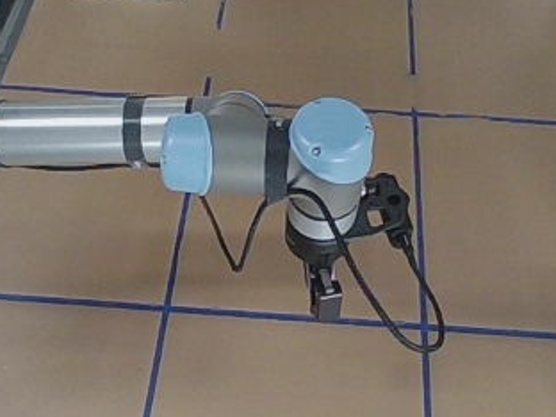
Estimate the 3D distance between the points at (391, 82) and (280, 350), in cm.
55.3
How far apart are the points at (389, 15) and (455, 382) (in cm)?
74.4
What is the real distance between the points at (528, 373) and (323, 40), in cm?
71.6
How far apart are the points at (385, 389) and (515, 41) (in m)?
0.750
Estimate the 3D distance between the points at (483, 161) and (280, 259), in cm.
41.0
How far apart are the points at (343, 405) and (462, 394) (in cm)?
17.4
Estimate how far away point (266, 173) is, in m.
0.596
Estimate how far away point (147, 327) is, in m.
1.007
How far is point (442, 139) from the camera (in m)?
1.206
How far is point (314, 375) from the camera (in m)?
0.967
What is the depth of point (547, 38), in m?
1.352
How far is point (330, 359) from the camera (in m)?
0.981
